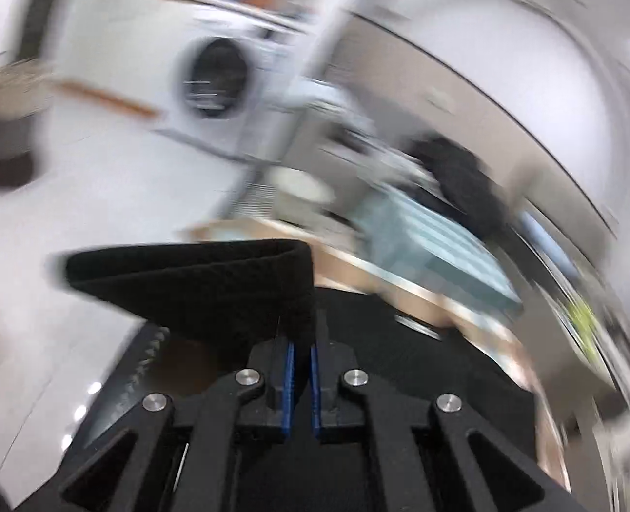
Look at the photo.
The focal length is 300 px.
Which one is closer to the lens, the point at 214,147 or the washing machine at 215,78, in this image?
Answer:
The washing machine at 215,78
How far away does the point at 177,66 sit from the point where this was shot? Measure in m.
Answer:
Approx. 1.40 m
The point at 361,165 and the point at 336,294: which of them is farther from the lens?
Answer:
The point at 361,165
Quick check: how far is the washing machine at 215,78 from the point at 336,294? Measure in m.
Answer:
Approx. 1.58 m
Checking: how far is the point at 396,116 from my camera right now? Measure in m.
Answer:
Approx. 2.11 m
